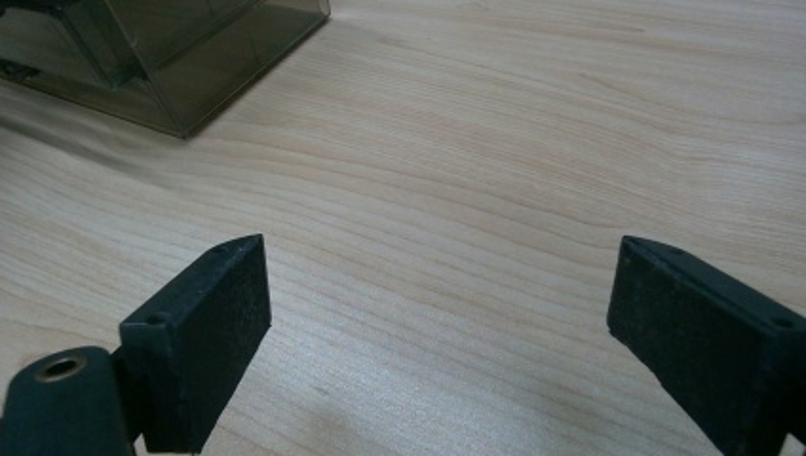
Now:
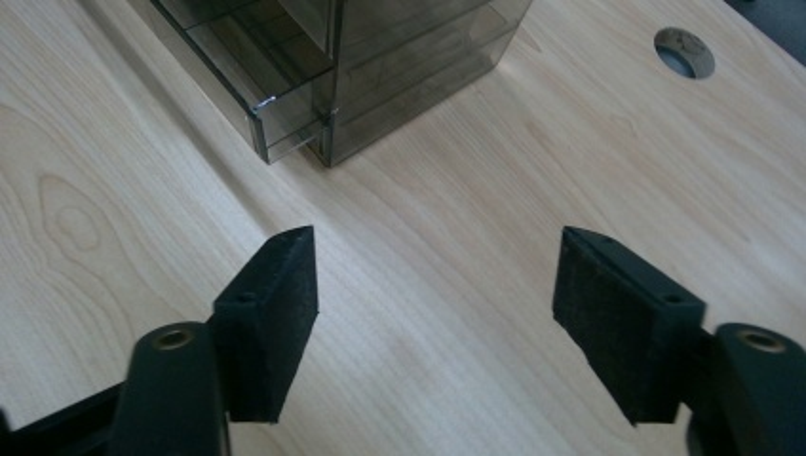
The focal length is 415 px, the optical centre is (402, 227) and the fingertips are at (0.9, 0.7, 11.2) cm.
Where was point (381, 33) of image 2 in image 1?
out of view
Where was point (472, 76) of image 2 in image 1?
[309, 30]
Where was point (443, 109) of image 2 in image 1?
[292, 60]
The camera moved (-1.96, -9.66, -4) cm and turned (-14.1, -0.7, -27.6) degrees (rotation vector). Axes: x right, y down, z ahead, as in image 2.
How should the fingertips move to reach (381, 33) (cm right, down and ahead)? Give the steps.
In image 1: out of view, so can't triangulate
Estimated depth ≈ 15.0 cm
Right of the camera = (x - centre x) · depth / focal length = (381 - 402) · 15.0 / 415 = -0.8 cm
Down from the camera = (y - centre y) · depth / focal length = (33 - 227) · 15.0 / 415 = -7.0 cm
Offset = (right, down, depth) - fingertips = (-0.8, -7.0, 15.0) - (0.9, 0.7, 11.2) = (-1.7, -7.7, 3.8) cm
Would the fingertips close on that exact spot? no
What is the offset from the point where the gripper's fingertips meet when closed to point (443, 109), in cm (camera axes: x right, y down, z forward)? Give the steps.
In image 1: (292, 60)
Lens distortion: small
Without the rotation = (292, 60) rotated by (14.1, 0.7, 27.6) degrees = (411, -109)
Shift in y = -109 - 109 = -218 px
Pixels from centre = -109 - 227 = -336 px
Depth = (focal length · move down - pixels from centre · move ahead) / shift = (415 · (-9.66) - (-336) · (-4)) / (-218) = (-4008.9 - 1344) / (-218) = -5352.9 / (-218) = 24.6 cm
Right of the camera = (x - centre x) · depth / focal length = (443 - 402) · 24.6 / 415 = 2.4 cm
Down from the camera = (y - centre y) · depth / focal length = (109 - 227) · 24.6 / 415 = -7.0 cm
Offset = (right, down, depth) - fingertips = (2.4, -7.0, 24.6) - (0.9, 0.7, 11.2) = (1.5, -7.7, 13.4) cm
Would the fingertips close on that exact spot? no
